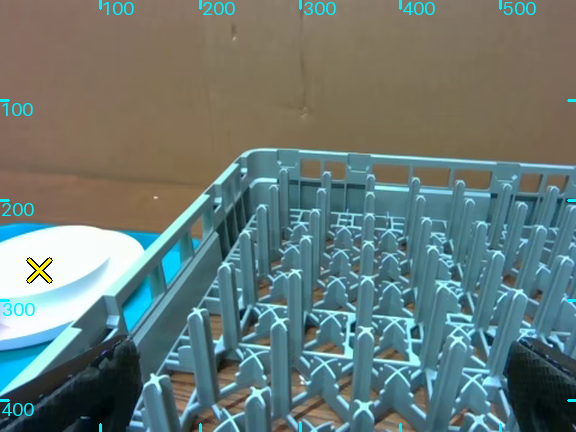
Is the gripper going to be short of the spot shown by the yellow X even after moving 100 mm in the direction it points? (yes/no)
yes
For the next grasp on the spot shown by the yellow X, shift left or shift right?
left
